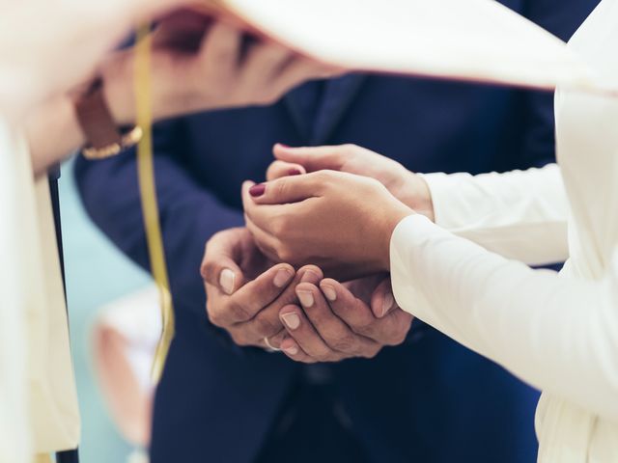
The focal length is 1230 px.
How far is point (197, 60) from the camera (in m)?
0.867
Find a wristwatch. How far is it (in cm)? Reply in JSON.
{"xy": [101, 124], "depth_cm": 87.9}
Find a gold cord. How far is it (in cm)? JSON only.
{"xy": [152, 196], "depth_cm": 94.4}
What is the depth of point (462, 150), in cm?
135.1
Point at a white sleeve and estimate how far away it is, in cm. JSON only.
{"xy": [506, 212], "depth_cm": 121.3}
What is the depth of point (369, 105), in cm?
133.9
